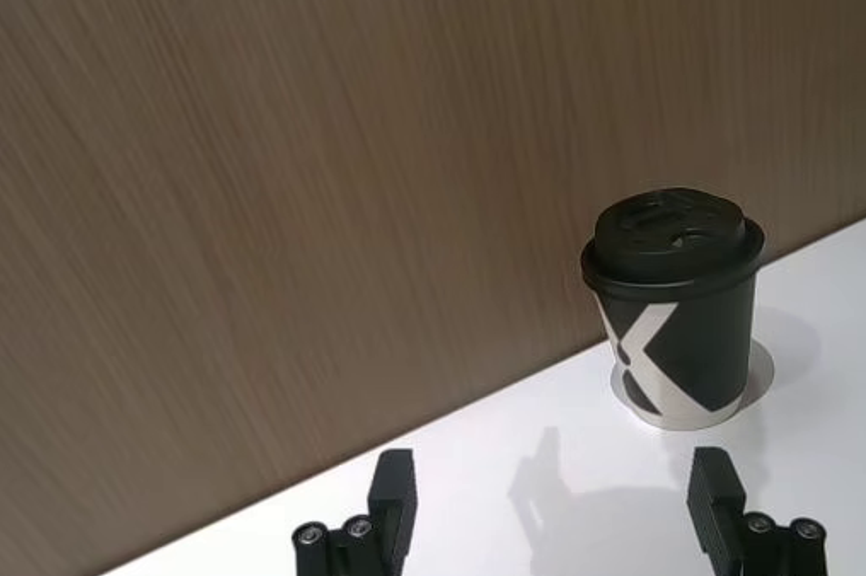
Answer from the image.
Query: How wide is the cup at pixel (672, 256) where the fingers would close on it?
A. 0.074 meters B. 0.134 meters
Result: A
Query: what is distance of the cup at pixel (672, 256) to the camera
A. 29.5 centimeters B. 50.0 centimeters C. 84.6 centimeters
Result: A
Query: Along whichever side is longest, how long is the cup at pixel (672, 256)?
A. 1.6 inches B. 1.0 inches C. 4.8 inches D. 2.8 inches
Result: C
